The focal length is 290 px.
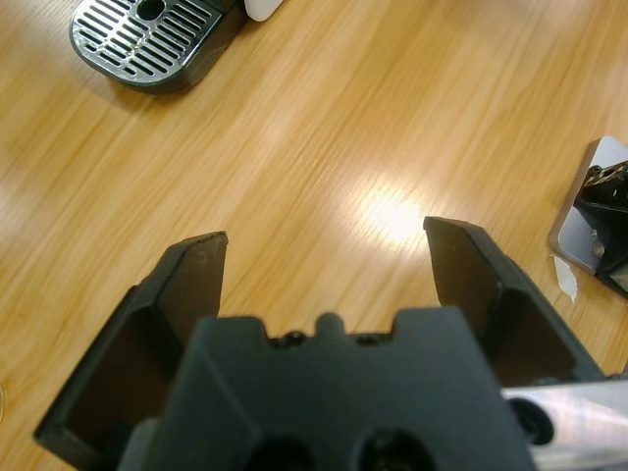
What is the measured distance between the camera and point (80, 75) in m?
0.199

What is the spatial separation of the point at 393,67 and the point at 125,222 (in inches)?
8.91

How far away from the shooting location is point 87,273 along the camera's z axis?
0.188 meters

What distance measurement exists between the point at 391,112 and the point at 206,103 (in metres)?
0.135

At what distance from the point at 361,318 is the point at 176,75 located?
0.200 m

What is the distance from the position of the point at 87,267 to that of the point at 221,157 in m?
0.113

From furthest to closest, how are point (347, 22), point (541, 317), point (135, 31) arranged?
point (347, 22) → point (135, 31) → point (541, 317)

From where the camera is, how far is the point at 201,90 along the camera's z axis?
20.7 centimetres

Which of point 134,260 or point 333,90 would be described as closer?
point 134,260

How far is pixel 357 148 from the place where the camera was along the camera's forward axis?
216 mm

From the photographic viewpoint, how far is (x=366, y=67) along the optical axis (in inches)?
8.77

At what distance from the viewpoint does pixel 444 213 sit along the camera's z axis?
0.716ft

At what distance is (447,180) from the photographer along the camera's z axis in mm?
221

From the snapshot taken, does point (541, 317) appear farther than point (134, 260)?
No

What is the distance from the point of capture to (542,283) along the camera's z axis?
0.726 feet

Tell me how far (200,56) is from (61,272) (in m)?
0.167

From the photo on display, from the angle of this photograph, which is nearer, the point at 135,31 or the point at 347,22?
the point at 135,31

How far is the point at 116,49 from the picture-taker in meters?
0.179

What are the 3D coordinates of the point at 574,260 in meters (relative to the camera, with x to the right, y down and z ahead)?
(0.195, 0.005, 0.222)

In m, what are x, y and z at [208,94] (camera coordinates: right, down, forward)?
(-0.080, -0.114, 0.208)

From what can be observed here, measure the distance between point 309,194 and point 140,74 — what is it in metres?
0.129

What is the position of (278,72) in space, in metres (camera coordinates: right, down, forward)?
(-0.031, -0.135, 0.215)

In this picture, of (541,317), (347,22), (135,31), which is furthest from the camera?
(347,22)
